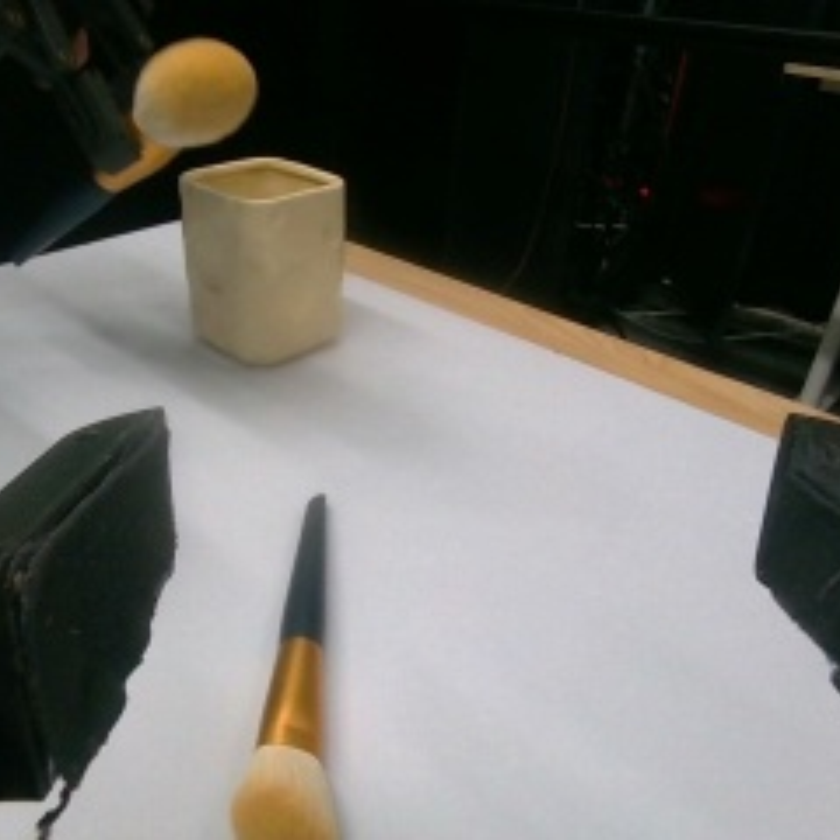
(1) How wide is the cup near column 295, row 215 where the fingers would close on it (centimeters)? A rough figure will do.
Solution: Approx. 10 cm
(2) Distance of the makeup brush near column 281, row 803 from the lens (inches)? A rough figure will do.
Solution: Approx. 9 in
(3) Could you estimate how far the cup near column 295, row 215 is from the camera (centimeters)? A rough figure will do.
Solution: Approx. 44 cm
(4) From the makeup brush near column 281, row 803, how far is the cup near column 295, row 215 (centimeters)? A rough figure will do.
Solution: Approx. 32 cm
